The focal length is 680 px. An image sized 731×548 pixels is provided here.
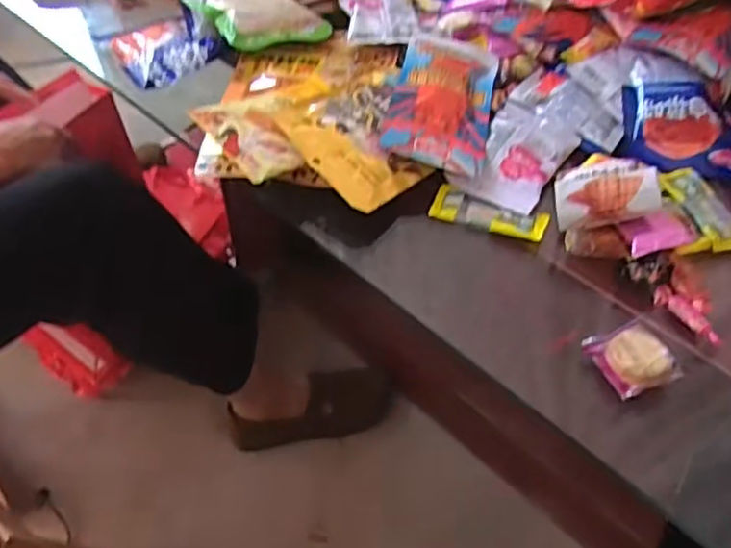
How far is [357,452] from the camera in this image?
963mm

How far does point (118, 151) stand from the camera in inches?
34.13

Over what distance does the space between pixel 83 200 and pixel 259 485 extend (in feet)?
1.548

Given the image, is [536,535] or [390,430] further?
[390,430]

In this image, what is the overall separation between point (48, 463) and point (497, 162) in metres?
0.746

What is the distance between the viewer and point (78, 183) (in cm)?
67.8

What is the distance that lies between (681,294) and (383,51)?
0.419 meters

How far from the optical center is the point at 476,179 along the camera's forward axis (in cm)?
62.2

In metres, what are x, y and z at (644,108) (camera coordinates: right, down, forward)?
(0.276, -0.164, 0.668)

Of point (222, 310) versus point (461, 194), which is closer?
point (461, 194)

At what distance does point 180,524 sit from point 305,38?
0.648 m

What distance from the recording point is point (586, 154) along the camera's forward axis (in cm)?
66.0

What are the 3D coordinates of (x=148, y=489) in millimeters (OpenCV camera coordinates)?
(-300, 299, 937)

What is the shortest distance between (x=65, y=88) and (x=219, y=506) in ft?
1.923

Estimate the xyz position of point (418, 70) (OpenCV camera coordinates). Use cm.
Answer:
(5.4, -20.6, 68.5)

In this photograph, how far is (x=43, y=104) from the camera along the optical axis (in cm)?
82.8

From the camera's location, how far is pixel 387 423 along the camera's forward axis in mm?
1002

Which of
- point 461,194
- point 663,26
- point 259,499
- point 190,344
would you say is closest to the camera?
point 461,194

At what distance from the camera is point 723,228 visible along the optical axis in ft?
1.920

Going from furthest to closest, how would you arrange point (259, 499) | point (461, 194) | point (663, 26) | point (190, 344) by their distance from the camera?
point (259, 499), point (190, 344), point (663, 26), point (461, 194)

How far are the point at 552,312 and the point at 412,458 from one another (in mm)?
308

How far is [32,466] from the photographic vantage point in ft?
3.090

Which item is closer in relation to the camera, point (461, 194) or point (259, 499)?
point (461, 194)
